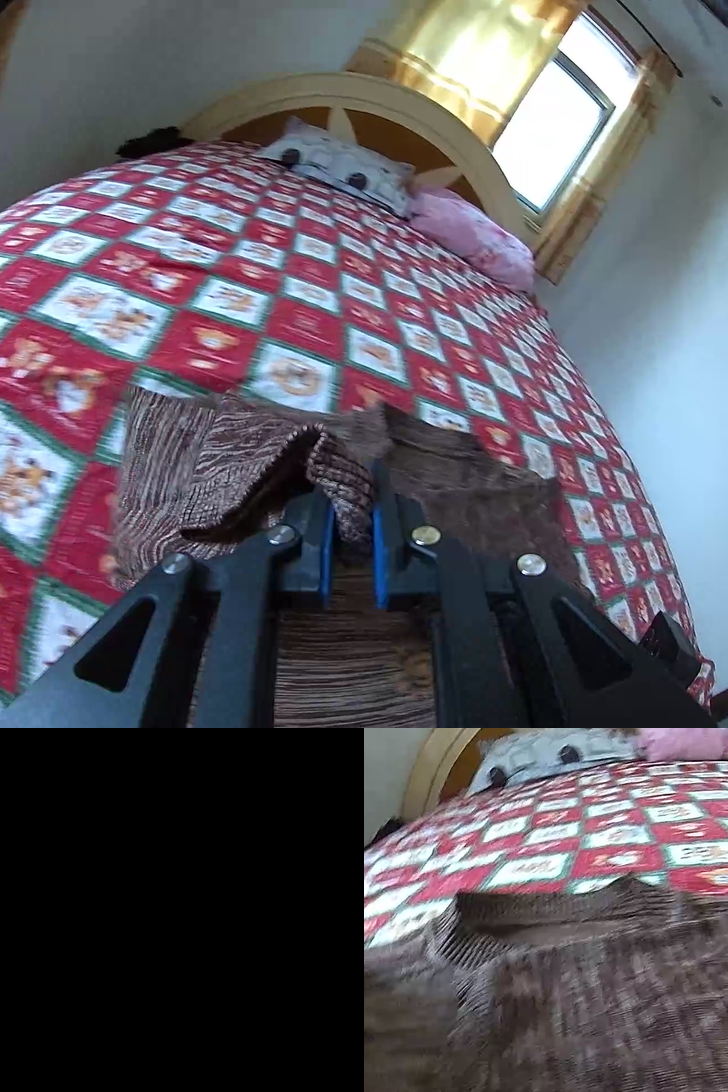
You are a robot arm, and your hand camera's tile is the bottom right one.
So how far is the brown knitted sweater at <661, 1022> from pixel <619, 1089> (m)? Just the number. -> 0.040
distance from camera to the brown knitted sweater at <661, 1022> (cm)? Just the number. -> 16.7
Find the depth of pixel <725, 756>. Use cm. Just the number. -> 100.8
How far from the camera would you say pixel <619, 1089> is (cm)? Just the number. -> 14.0
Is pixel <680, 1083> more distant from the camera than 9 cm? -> yes
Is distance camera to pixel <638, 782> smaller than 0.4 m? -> no
